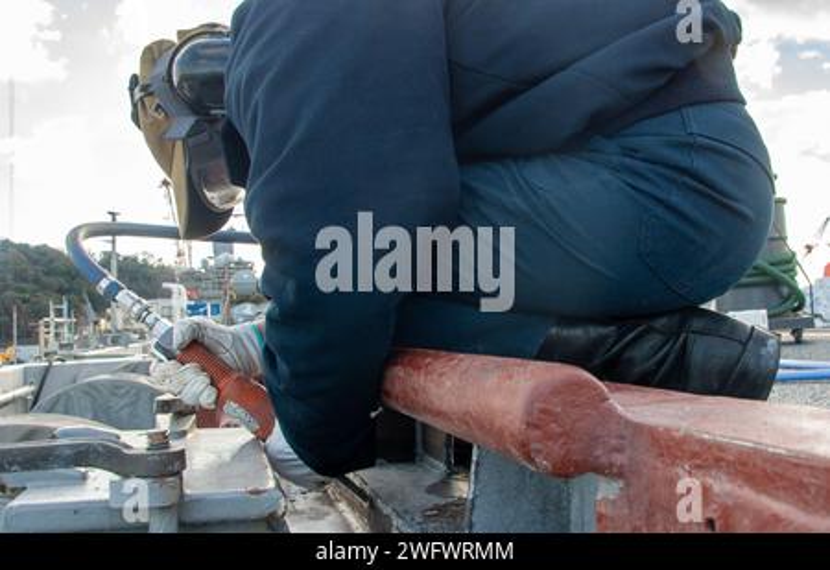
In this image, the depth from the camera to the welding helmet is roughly 1.58 meters.
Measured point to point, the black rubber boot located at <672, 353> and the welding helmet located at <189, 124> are 0.73 meters apart.
